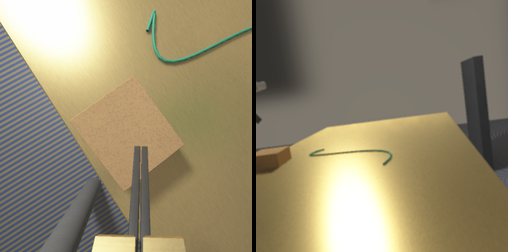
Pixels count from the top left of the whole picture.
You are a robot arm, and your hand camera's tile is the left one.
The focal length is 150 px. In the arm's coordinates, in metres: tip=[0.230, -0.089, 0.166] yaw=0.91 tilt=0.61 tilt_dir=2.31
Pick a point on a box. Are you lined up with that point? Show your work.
Box: pixel (127, 130)
Spot straight below the gripper: (132, 141)
Offset right in the picture ≈ -0.007 m
Offset up in the picture ≈ 0.016 m
Picture right, in the arm's axes = (cos(yaw), sin(yaw)) = (cos(0.91), sin(0.91)) = (0.614, 0.790)
Picture up, in the arm's axes = (-sin(yaw), cos(yaw)) = (-0.790, 0.614)
Move = offset right × picture right + offset up × picture up = -0.007 × (0.614, 0.790) + 0.016 × (-0.790, 0.614) = (-0.017, 0.004) m
Target = tip + move = (0.230, -0.089) + (-0.017, 0.004) = (0.213, -0.085) m
Distance to move = √((-0.017)² + 0.004²) = 0.017 m
Lined up (within 0.02 m)? 0.017 < 0.02, so yes
